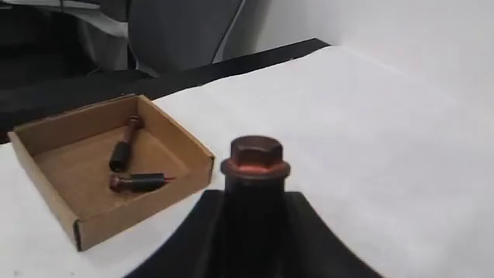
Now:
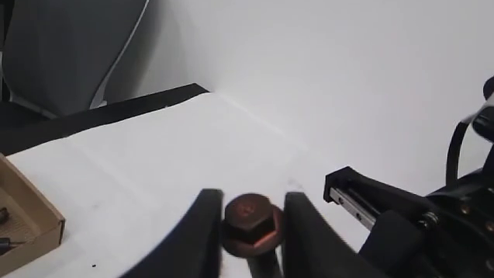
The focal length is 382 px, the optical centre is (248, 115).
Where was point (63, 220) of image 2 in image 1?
[212, 157]
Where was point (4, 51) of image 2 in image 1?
[129, 22]
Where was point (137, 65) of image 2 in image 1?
[252, 25]
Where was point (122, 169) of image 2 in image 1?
[256, 117]
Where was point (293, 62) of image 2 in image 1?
out of view
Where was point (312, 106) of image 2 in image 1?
[465, 50]
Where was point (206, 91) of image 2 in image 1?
[328, 44]
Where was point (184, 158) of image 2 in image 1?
[317, 108]
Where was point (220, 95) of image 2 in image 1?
[344, 47]
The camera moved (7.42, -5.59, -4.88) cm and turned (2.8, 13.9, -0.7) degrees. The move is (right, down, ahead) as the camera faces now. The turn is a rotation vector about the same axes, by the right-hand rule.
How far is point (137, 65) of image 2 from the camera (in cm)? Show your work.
Match in image 1: (252, 25)
Lens distortion: small
With the camera's turn undone = (252, 25) rotated by (-2.8, -13.9, 0.7) degrees = (159, 42)
Parallax in y = 42 - 65 = -23 px
Pixels from centre = 42 - 115 = -73 px
Depth = (focal length × move down - pixels from centre × move ahead) / parallax = (382 × (-5.59) - (-73) × (-4.88)) / (-23) = (-2135.38 - 356.24) / (-23) = -2491.62 / (-23) = 108.3 cm
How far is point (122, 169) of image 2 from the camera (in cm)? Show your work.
Match in image 1: (256, 117)
Lens distortion: small
With the camera's turn undone = (256, 117) rotated by (-2.8, -13.9, 0.7) degrees = (162, 136)
Parallax in x = 162 - 122 = 40 px
Pixels from centre = 162 - 248 = -86 px
Depth = (focal length × move right - pixels from centre × move ahead) / parallax = (382 × 7.42 - (-86) × (-4.88)) / 40 = (2834.44 - 419.68) / 40 = 2414.76 / 40 = 60.4 cm
